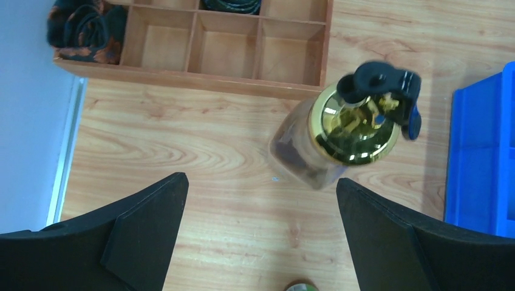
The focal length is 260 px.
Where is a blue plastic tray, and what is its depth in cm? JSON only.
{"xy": [480, 199], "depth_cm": 29.0}
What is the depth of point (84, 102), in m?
0.375
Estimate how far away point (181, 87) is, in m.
0.369
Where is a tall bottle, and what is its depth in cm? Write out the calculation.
Location: (338, 131)
Edge pixels: (328, 87), (369, 163)
Apparent span = √((369 - 328)² + (163 - 87)²) = 86 px
Actual span ≈ 3.3 cm
Distance = focal length × actual span / apparent span = 260 × 3.3 / 86 = 10.0 cm
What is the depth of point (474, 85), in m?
0.326
